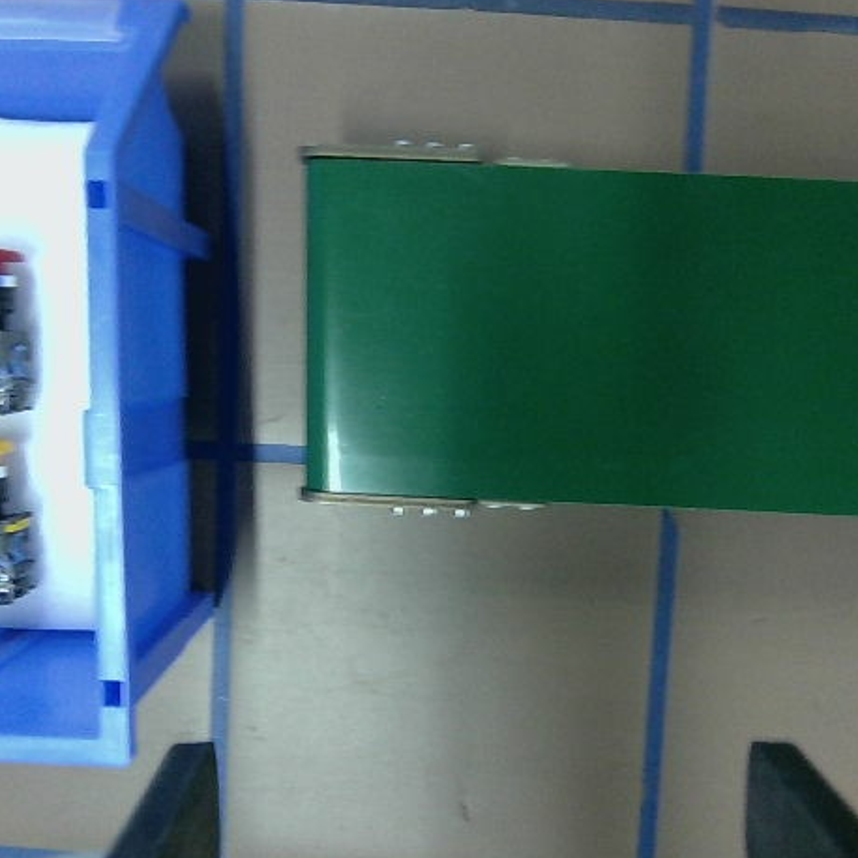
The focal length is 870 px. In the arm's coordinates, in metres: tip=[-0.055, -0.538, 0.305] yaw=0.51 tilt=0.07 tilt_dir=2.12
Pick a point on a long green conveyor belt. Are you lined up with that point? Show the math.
Long green conveyor belt: at (587, 336)
Going straight down, the gripper lands at: (452, 530)
Offset right in the image ≈ 0.062 m
Offset up in the image ≈ 0.097 m
Image right, in the arm's axes = (cos(yaw), sin(yaw)) = (cos(0.51), sin(0.51)) = (0.873, 0.488)
Image up, in the arm's axes = (-sin(yaw), cos(yaw)) = (-0.488, 0.873)
Move = offset right × image right + offset up × image up = 0.062 × (0.873, 0.488) + 0.097 × (-0.488, 0.873) = (0.007, 0.115) m
New position = tip + move = (-0.055, -0.538) + (0.007, 0.115) = (-0.048, -0.423) m
Length of the move = √(0.007² + 0.115²) = 0.115 m
Lined up (within 0.02 m)? 0.115 ≥ 0.02, so no
